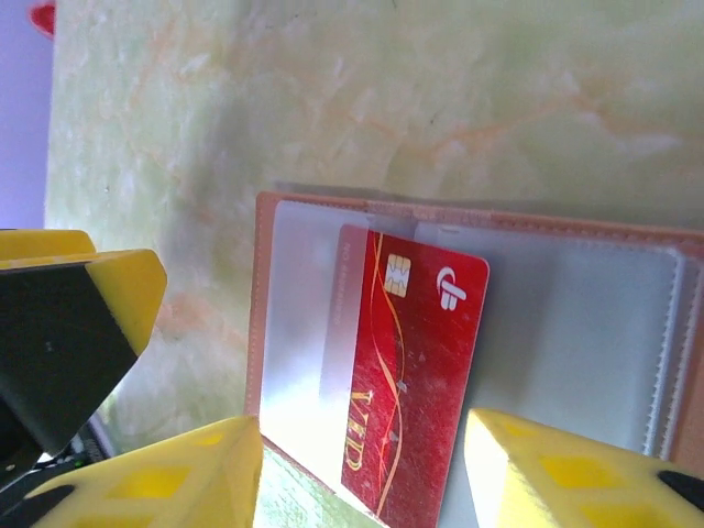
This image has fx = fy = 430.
The red card at (413, 375) lies at roughly twelve centimetres from the camera.
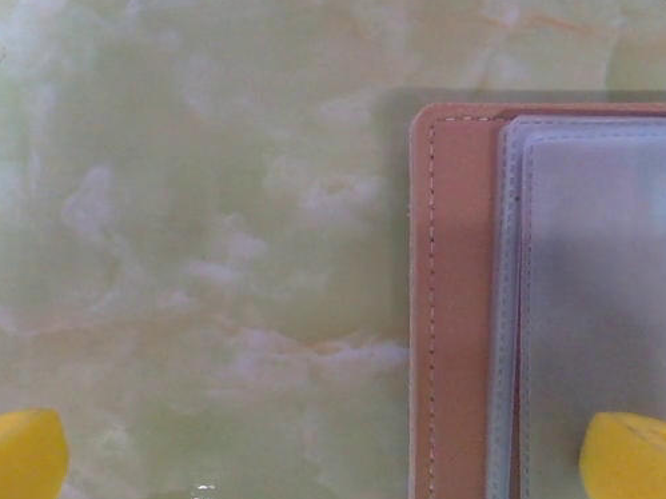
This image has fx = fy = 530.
The surface at (303, 103) lies at roughly ten centimetres from the camera.
